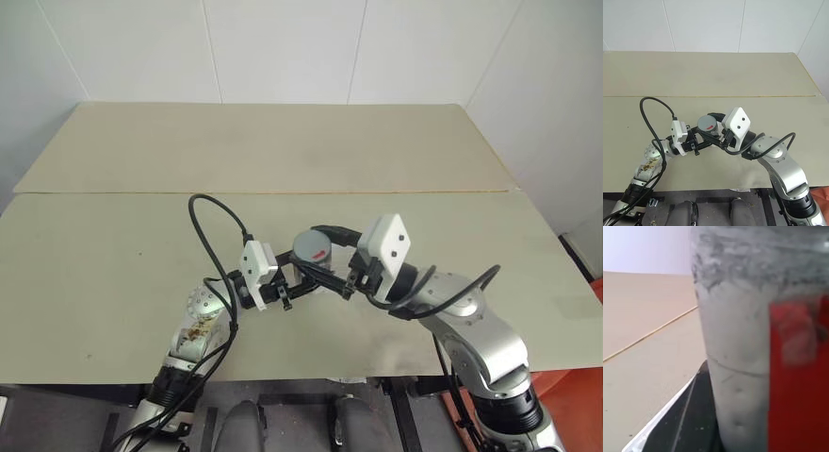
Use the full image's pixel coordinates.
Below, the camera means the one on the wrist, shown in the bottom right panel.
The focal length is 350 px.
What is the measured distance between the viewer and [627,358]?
0.394m

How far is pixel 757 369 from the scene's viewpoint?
55mm

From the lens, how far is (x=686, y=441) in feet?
0.200

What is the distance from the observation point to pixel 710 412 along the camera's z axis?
0.066 metres

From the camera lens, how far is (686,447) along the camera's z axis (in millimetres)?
60

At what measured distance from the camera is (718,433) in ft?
0.206

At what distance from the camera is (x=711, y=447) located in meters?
0.060
